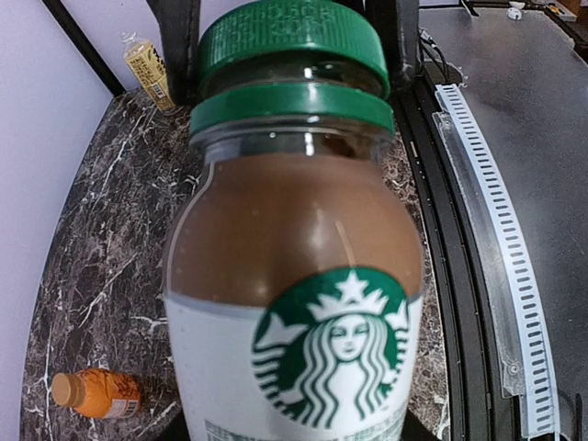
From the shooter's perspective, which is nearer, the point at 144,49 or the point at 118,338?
the point at 118,338

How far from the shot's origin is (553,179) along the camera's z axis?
1.082 feet

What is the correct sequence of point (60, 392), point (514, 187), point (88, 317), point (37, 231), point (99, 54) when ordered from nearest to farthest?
point (60, 392), point (514, 187), point (88, 317), point (37, 231), point (99, 54)

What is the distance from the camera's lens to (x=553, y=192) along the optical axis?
32.2 cm

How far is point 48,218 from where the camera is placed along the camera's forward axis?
1.874 ft

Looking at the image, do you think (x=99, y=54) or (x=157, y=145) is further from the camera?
(x=99, y=54)

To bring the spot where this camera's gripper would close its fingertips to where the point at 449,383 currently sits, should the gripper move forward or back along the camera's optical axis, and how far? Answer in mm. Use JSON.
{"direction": "forward", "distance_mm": 177}

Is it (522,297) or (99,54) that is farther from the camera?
(99,54)

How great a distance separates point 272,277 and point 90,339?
1.659 feet

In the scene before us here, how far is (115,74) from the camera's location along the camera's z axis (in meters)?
0.798

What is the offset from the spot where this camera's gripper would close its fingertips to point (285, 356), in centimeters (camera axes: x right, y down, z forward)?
(-0.3, -3.2, -4.4)

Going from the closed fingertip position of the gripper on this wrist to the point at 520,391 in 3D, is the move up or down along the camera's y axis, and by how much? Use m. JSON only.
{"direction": "down", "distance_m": 0.126}

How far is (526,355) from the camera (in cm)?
25.1

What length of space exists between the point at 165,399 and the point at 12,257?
1.466 feet

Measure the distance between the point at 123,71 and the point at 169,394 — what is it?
2.891 feet

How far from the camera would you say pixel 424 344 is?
0.296 meters

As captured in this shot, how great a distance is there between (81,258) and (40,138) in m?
0.328

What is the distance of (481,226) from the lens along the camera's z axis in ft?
1.101

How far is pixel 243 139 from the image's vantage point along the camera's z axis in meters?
0.058

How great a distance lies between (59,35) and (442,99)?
3.050 feet

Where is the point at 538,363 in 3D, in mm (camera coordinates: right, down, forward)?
(275, 154, 242)

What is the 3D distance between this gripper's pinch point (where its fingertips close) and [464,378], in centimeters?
27.7

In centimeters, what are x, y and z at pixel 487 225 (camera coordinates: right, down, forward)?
(24.7, 0.5, 33.4)

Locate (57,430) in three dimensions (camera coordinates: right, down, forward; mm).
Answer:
(-376, 343, 341)

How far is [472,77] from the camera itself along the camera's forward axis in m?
0.455

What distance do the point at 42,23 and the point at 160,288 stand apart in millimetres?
763

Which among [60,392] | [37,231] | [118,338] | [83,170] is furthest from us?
[83,170]
